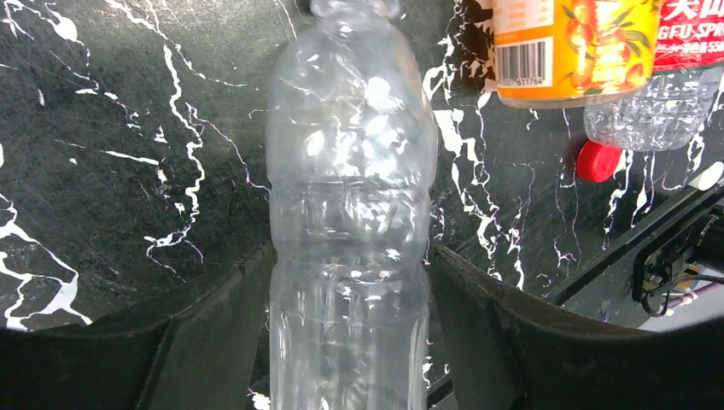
In the camera image, the bottle seen at (350, 123) is absent from which side of the red cap seen at (599, 157): left or right?

right

Suppose the red cap seen at (599, 157) is dragged straight away from the bottle seen at (350, 123). Which way does it move in the camera's view, left or right?

right

If the two objects were actually the same size, which would look bigger in the image, the bottle seen at (350, 123) or the red cap seen at (599, 157)?

the bottle

